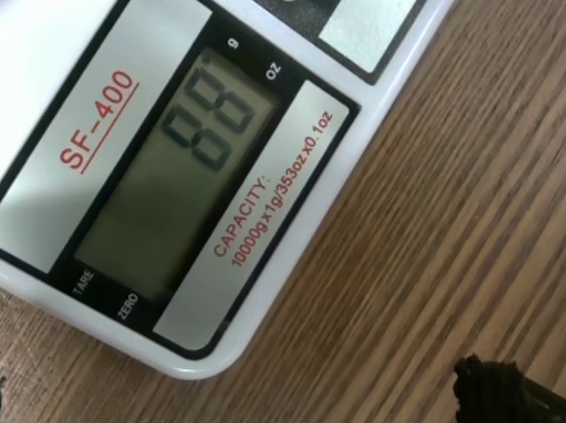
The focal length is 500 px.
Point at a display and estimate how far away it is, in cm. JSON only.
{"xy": [139, 245], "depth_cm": 10.4}
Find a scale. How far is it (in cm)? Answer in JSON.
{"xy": [106, 130], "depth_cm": 10.1}
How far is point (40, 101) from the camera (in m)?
0.098
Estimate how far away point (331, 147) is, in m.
0.110
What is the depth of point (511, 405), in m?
0.083
